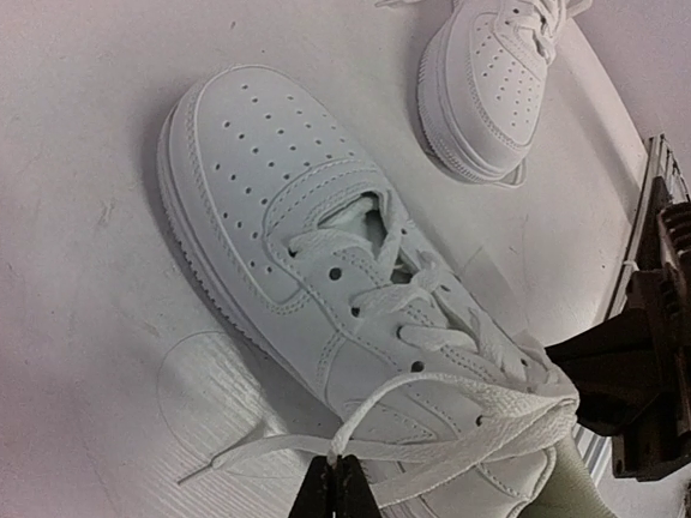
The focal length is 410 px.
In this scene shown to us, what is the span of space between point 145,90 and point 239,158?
0.088m

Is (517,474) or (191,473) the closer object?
(517,474)

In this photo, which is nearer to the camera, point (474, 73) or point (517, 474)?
point (517, 474)

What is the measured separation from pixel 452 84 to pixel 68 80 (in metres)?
0.212

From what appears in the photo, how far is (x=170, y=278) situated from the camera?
0.170m

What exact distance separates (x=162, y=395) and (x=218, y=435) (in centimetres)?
3.2

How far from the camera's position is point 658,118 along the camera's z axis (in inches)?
18.89

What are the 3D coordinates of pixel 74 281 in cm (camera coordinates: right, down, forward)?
(-11.6, 0.9, 14.9)

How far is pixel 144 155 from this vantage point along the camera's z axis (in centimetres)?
17.1

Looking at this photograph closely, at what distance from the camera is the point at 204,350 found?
173 millimetres

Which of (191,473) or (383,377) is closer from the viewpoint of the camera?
(383,377)

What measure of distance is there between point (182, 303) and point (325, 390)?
0.252ft

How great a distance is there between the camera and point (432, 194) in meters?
0.250

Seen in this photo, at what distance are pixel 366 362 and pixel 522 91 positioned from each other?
198mm

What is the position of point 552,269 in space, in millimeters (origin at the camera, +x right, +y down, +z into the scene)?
(170, 8, 306)

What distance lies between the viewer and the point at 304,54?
0.723ft

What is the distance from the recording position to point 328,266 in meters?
0.130

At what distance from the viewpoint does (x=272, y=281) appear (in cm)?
13.4

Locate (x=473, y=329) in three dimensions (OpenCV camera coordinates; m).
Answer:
(0.043, 0.024, 0.132)

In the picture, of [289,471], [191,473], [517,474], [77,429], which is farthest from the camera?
[289,471]

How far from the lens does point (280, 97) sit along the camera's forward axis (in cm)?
14.6

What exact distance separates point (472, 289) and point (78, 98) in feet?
0.825

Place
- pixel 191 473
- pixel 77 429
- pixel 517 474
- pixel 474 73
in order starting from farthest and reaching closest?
pixel 474 73, pixel 191 473, pixel 77 429, pixel 517 474
